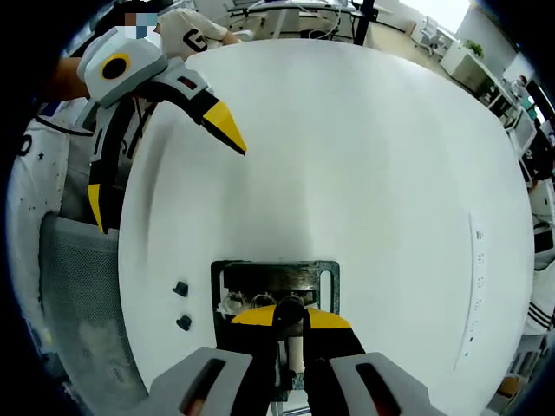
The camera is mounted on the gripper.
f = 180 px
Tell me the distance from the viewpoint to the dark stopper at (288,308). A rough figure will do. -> ~11 centimeters
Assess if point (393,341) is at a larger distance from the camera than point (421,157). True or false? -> false
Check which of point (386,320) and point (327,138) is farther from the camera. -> point (327,138)
